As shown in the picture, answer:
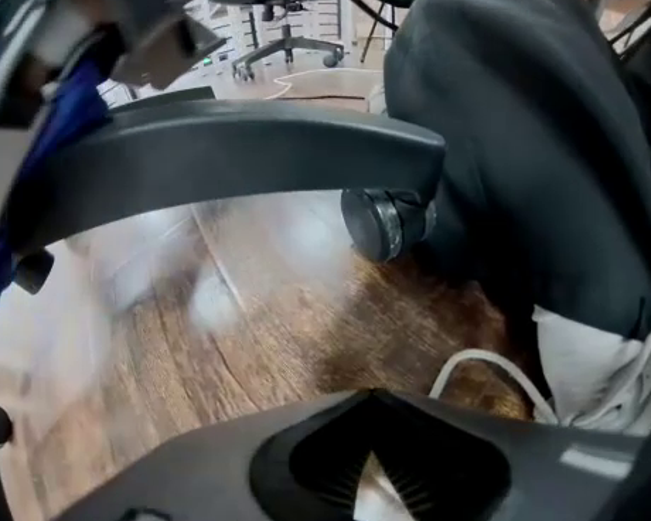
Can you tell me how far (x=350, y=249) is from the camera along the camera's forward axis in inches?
6.89

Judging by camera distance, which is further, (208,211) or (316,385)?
(208,211)

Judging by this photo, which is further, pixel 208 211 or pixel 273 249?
pixel 208 211

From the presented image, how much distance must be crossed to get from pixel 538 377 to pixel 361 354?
0.135 metres

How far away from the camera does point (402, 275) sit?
6.13 inches

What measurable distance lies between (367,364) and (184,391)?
12.9 centimetres

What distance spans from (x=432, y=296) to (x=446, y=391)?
0.068m

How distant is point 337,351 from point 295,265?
76 millimetres

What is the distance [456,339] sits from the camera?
0.397 ft

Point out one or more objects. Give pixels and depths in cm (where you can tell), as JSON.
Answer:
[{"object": "small black caster", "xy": [379, 224], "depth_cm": 10.5}, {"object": "white shoe", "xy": [600, 370]}]

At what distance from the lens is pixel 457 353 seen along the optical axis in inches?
4.10

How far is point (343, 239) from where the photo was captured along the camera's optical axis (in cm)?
18.2

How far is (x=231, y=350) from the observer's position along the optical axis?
13.8 cm

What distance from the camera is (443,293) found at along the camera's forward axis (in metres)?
0.142

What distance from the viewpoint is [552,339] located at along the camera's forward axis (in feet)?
0.234

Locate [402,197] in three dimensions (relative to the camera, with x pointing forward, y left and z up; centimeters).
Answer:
(10.5, -3.9, 3.4)

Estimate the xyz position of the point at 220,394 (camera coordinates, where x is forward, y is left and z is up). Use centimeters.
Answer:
(12.1, 7.3, -8.5)

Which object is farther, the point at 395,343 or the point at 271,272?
the point at 271,272
